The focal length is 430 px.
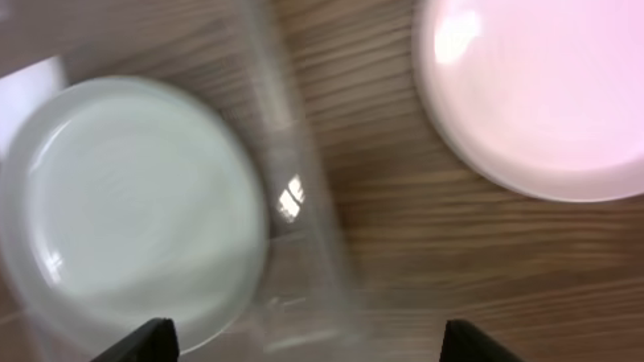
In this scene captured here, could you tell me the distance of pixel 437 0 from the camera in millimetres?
267

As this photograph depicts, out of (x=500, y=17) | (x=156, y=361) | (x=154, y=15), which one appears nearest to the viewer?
(x=156, y=361)

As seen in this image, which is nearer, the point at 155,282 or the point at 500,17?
the point at 500,17

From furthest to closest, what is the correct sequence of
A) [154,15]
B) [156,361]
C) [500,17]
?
1. [154,15]
2. [500,17]
3. [156,361]

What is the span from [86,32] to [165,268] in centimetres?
17.3

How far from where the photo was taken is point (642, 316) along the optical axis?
27.8 centimetres

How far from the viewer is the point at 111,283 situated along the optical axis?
0.946ft

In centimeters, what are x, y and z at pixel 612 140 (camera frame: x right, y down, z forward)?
(17.6, -2.4, 26.7)

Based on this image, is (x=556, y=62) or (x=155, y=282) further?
(x=155, y=282)

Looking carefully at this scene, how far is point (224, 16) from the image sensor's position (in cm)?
28.1

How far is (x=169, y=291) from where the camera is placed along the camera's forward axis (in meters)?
0.286

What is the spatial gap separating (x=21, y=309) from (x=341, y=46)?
1.022ft

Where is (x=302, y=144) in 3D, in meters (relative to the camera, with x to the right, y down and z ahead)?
(-0.014, -0.024, 0.286)

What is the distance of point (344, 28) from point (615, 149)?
0.596 feet

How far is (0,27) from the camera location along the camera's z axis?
0.295 metres

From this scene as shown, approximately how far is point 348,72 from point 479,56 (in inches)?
3.17

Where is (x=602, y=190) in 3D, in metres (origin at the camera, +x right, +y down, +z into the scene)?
(0.171, 0.006, 0.268)

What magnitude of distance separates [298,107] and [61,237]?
18.7 centimetres

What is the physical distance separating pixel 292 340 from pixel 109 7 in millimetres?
264

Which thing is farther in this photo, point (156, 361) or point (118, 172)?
point (118, 172)

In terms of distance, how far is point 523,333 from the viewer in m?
0.286

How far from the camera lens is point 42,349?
0.320 meters

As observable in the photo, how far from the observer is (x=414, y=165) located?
28.1 cm
